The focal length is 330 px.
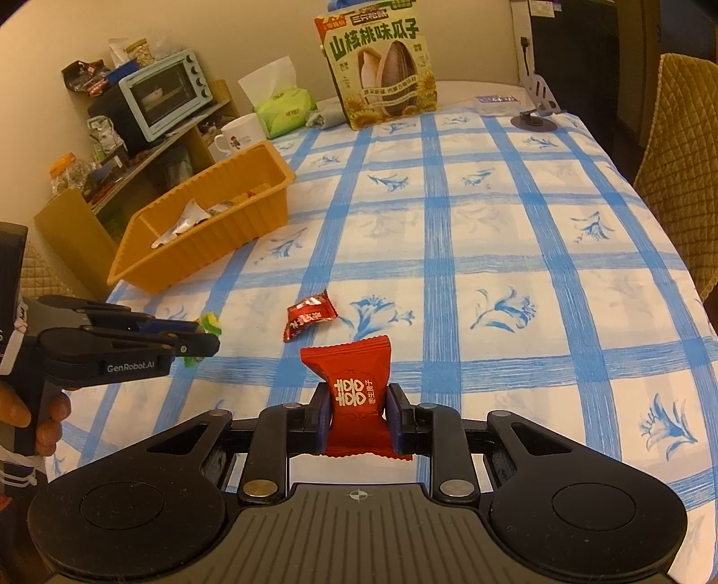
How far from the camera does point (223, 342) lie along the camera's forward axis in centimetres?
31.0

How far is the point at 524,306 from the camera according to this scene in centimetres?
25.5

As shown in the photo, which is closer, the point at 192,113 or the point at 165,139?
the point at 165,139

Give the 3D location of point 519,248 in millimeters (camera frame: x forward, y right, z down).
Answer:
(297, 157, -61)

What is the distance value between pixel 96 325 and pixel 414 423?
0.239 meters

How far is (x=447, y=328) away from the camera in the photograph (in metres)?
0.261

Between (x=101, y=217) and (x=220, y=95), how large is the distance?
0.748 metres

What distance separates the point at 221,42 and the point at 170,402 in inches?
58.59

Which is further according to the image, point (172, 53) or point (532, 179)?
point (172, 53)

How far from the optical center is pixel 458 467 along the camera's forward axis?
64 mm

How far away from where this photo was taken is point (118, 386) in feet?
1.014

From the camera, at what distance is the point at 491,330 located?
0.818 ft

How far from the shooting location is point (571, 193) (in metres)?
0.333

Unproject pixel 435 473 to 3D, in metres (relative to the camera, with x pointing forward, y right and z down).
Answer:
(0.062, 0.016, 0.033)

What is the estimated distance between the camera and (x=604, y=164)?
359 millimetres

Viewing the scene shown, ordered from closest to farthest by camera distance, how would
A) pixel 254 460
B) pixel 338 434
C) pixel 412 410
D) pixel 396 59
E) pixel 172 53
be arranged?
1. pixel 254 460
2. pixel 412 410
3. pixel 338 434
4. pixel 396 59
5. pixel 172 53

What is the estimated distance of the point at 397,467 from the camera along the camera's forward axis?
0.202m

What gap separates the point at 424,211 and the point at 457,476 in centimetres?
34.4

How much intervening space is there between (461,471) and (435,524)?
0.018 metres

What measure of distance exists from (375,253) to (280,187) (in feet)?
0.439

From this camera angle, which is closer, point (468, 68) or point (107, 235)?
point (107, 235)

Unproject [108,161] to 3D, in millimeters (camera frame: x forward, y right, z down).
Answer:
(806, -836, -499)

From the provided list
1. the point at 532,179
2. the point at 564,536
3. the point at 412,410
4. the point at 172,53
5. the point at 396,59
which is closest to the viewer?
the point at 564,536
